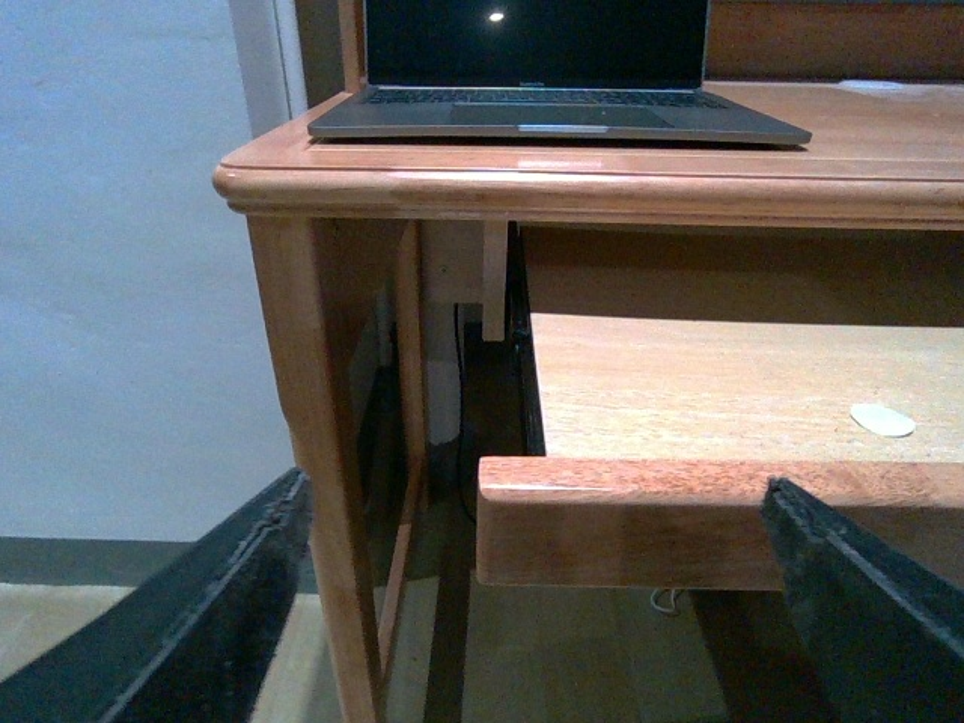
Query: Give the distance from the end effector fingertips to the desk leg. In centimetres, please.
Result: about 33.5 cm
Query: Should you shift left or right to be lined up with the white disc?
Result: right
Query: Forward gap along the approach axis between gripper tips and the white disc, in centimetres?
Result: about 13.4 cm
